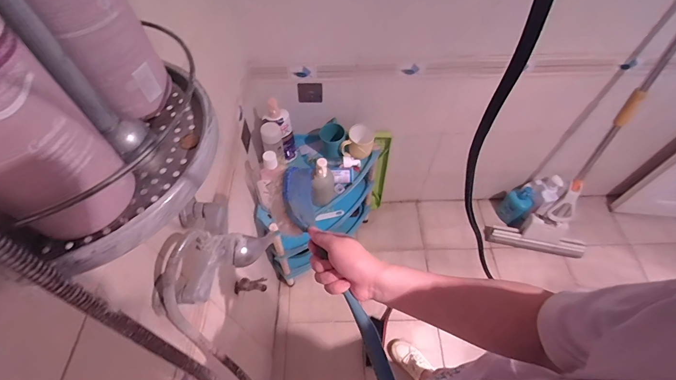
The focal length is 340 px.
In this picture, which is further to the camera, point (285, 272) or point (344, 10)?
point (285, 272)

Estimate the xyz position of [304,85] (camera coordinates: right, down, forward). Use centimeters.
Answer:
(-10.5, -32.6, 105.2)

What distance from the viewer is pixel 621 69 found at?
3.290ft

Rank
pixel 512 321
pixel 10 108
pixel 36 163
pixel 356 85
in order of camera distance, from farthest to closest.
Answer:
pixel 356 85, pixel 512 321, pixel 36 163, pixel 10 108

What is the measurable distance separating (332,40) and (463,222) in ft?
3.23

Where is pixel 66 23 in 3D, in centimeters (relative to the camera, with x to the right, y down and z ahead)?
(-20.6, -12.6, 25.1)

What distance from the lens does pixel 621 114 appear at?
1036 millimetres

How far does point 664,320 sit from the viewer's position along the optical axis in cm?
21.5

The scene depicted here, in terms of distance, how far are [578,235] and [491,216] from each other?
0.33 m

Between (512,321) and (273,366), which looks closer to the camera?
(512,321)

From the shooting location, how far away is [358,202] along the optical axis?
130.3 centimetres

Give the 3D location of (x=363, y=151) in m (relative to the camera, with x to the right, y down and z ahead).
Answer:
(0.082, -0.127, 1.107)

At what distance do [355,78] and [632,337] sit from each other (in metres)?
0.94

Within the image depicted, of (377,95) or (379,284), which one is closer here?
(379,284)

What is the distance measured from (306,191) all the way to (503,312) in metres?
0.29

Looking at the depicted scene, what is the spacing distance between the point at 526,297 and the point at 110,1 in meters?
0.49

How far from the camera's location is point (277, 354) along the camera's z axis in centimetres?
125.1

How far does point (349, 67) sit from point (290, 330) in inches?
37.93

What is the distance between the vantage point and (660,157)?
4.642ft

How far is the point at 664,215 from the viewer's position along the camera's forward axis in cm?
148.7

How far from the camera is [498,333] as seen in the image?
15.68 inches

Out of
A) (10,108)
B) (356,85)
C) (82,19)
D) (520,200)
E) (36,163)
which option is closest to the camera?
(10,108)

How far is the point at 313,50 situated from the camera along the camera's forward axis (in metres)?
0.97
